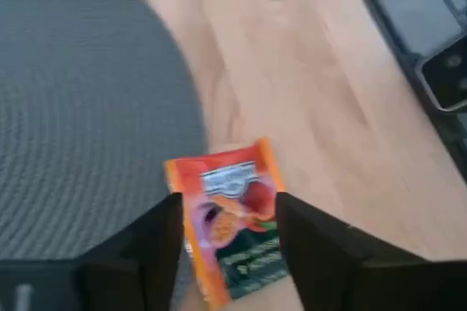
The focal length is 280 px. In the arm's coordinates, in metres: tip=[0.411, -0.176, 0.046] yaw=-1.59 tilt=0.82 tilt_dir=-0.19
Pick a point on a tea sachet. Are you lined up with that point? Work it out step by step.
Tea sachet: pixel (234, 215)
Going straight down, the gripper lands at: (214, 224)
Gap right in the image ≈ 0.010 m
Gap up in the image ≈ 0.005 m
Image right, in the arm's axes = (cos(yaw), sin(yaw)) = (cos(-1.59), sin(-1.59)) = (-0.019, -1.000)
Image up, in the arm's axes = (-sin(yaw), cos(yaw)) = (1.000, -0.019)
Move = gap right × image right + gap up × image up = 0.010 × (-0.019, -1.000) + 0.005 × (1.000, -0.019) = (0.005, -0.010) m
Goal = tip + move = (0.411, -0.176) + (0.005, -0.010) = (0.416, -0.186) m
Distance to move = √(0.005² + (-0.010)²) = 0.011 m
Lined up (within 0.02 m)? 0.011 < 0.02, so yes
